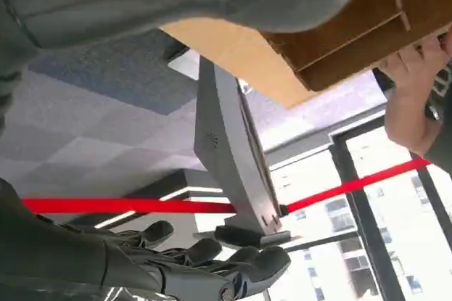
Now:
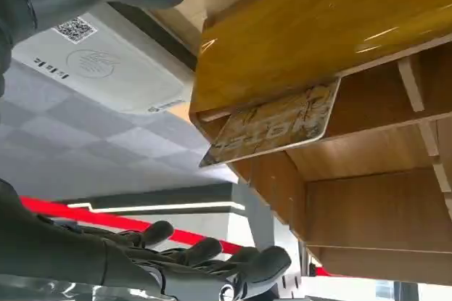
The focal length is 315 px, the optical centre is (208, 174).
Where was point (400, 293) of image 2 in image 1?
[358, 213]
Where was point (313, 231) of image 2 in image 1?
[298, 59]
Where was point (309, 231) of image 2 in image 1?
[294, 60]
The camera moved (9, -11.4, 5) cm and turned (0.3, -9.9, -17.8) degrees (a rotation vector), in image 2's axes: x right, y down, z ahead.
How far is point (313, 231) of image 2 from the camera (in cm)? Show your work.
Same point in image 1: (298, 59)
Lens distortion: small
Without the rotation = (298, 59) rotated by (-0.3, 9.9, 17.8) degrees = (394, 96)
Shift in y = 96 − 231 = -135 px
Pixels from centre = 96 − 174 = -78 px
Depth = (focal length × move down − pixels from centre × move ahead) ÷ shift = (315 × (-11.4) − (-78) × 5) ÷ (-135) = (-3591 − (-390)) ÷ (-135) = -3201 ÷ (-135) = 23.7 cm
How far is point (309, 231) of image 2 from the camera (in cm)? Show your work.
Same point in image 1: (294, 60)
Lens distortion: small
Without the rotation = (294, 60) rotated by (-0.3, 9.9, 17.8) degrees = (389, 96)
Shift in y = 96 − 231 = -135 px
Pixels from centre = 96 − 174 = -78 px
Depth = (focal length × move down − pixels from centre × move ahead) ÷ shift = (315 × (-11.4) − (-78) × 5) ÷ (-135) = (-3591 − (-390)) ÷ (-135) = -3201 ÷ (-135) = 23.7 cm
